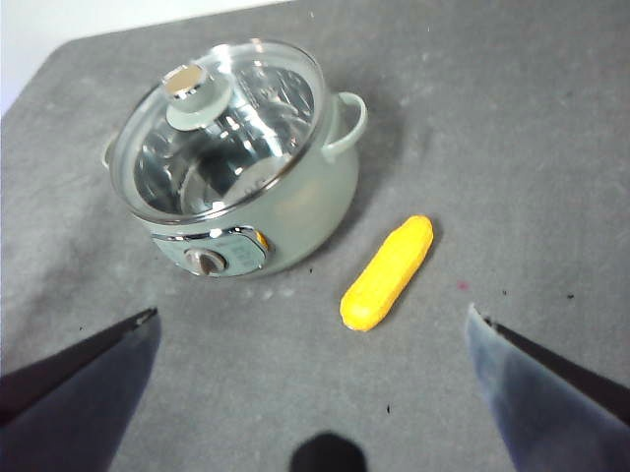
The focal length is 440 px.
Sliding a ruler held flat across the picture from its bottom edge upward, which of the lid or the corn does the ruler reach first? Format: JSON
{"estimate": "the corn"}
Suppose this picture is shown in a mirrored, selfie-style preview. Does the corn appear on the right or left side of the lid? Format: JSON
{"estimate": "left"}
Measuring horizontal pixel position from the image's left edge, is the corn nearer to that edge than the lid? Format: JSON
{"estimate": "no"}
